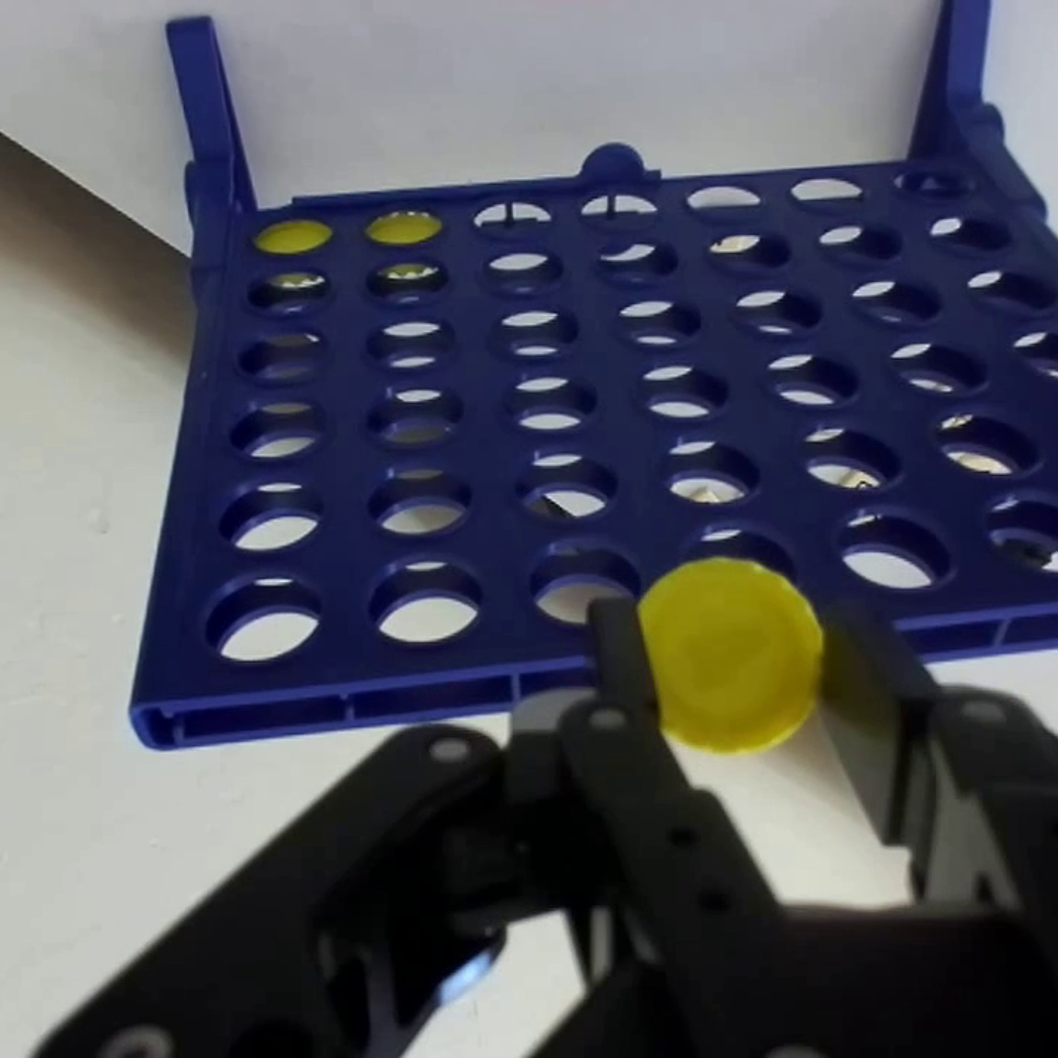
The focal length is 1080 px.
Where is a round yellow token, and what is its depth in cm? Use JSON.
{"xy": [728, 657], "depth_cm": 16.1}
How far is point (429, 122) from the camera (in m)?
0.389
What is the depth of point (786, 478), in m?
0.245
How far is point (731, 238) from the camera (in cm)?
31.8
